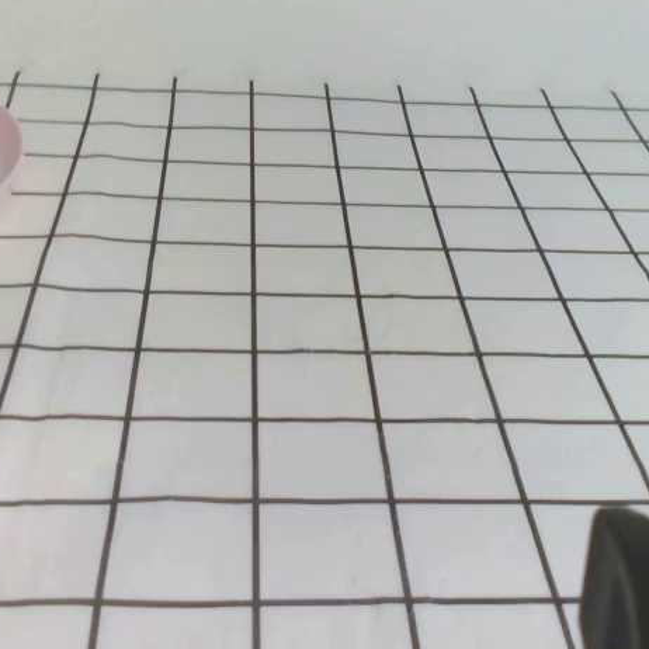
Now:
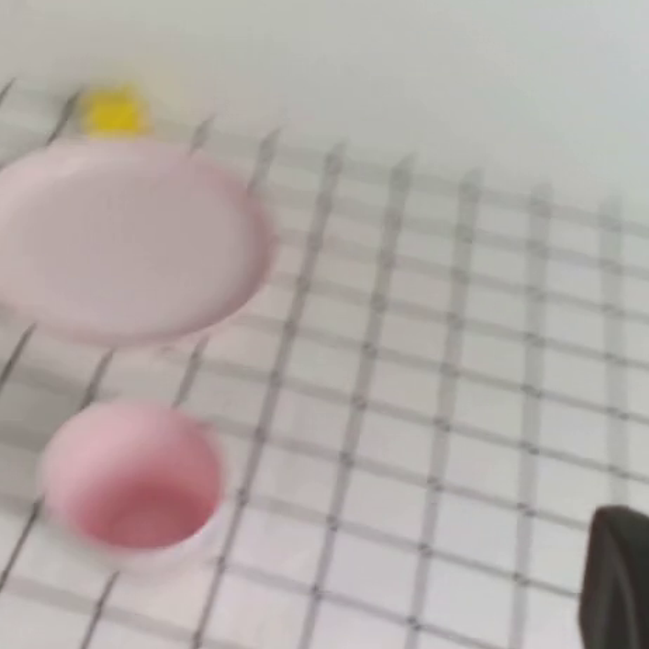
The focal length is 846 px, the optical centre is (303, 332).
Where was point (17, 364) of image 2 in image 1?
out of view
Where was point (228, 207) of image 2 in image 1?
out of view
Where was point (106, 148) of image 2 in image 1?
out of view
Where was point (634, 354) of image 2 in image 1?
[456, 197]
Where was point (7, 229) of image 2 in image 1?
out of view
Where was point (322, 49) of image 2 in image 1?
out of view
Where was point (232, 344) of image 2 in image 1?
out of view
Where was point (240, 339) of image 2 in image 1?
out of view
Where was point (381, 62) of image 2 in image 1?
out of view
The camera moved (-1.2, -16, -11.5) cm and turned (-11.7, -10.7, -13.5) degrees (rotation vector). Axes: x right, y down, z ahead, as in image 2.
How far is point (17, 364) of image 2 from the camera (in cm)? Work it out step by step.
In image 1: out of view, so can't triangulate
Depth by eye ≈ 51.6 cm
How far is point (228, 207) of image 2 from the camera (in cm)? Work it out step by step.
In image 1: out of view, so can't triangulate
Depth by eye ≈ 60.9 cm
